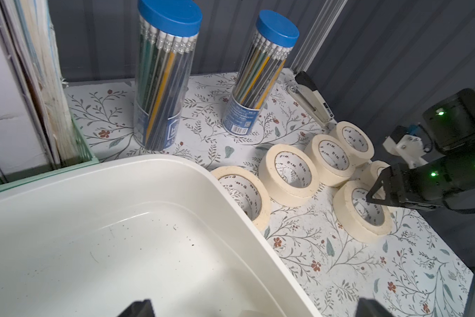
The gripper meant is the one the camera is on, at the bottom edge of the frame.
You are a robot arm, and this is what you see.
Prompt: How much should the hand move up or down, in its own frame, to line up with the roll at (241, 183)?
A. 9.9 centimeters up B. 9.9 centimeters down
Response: B

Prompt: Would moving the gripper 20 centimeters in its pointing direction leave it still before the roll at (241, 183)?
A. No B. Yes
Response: B

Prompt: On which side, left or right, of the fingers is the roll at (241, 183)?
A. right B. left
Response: B

